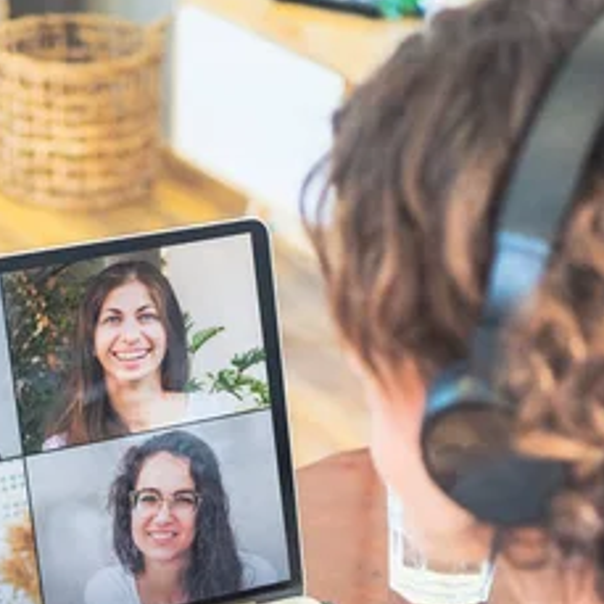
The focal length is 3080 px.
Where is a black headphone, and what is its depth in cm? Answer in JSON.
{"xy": [518, 275], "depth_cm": 122.9}
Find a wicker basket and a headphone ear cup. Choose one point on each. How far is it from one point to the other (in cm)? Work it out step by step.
Wicker basket: at (72, 106), depth: about 425.7 cm
Headphone ear cup: at (483, 454), depth: about 128.9 cm
Gap across the image: about 61.3 cm
Depth gap = 425.7 - 128.9 = 296.8 cm
Straight-line distance = sqrt(gap across the image^2 + depth gap^2) = sqrt(61.3^2 + 296.8^2) = 303.1 cm
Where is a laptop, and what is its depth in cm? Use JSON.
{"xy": [43, 584], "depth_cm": 169.4}
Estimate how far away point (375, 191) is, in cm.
126.5
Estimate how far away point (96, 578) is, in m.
1.705
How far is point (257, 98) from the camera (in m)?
3.667
